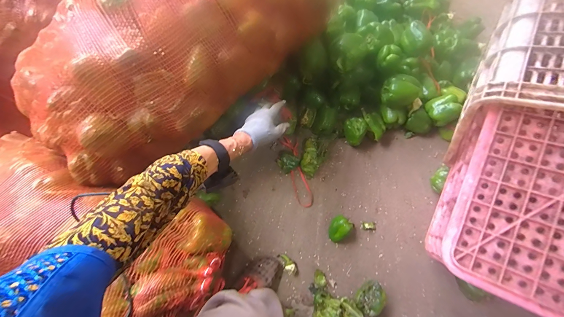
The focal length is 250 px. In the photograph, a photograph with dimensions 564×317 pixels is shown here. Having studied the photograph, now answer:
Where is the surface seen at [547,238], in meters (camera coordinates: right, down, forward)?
(0.419, 0.127, 0.398)

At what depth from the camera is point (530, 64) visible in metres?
0.443

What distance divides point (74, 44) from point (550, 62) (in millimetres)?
872

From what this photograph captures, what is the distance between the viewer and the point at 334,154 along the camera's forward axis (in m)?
0.833

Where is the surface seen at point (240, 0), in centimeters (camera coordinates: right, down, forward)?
(-8.6, -32.9, 52.6)

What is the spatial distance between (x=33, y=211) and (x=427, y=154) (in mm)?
1057

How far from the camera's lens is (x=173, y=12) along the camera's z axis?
1.602 ft

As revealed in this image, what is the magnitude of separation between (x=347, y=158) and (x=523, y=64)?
18.52 inches

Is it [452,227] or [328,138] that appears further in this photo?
[328,138]

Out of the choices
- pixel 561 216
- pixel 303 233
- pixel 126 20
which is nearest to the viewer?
pixel 561 216

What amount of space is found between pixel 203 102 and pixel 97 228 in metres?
0.356

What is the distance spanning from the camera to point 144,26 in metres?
0.482

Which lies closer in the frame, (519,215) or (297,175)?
(519,215)

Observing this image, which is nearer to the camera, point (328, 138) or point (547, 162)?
point (547, 162)

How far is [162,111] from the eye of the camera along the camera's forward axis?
52.4 cm

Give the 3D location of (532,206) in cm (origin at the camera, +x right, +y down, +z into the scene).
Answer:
(41.0, 7.9, 41.3)

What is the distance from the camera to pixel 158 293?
1.580ft

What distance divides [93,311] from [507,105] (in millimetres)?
656

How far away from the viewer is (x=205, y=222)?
1.871 ft

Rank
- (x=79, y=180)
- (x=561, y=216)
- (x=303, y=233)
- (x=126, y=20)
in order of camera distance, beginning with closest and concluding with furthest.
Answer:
(x=561, y=216), (x=126, y=20), (x=79, y=180), (x=303, y=233)

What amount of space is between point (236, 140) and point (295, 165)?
1.239ft

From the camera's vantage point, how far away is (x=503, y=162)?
0.443m

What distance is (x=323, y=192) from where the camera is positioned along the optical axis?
0.804 metres
